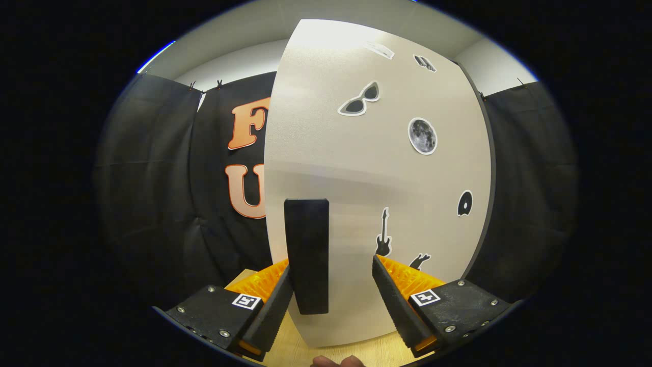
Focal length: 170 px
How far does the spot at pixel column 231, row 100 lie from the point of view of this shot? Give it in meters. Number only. 0.722
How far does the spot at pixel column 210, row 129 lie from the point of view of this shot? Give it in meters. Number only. 0.722
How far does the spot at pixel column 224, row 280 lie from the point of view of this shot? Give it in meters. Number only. 0.703
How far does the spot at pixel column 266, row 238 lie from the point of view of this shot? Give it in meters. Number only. 0.692
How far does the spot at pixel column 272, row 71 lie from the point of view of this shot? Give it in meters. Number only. 0.714
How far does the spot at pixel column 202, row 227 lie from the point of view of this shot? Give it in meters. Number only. 0.706
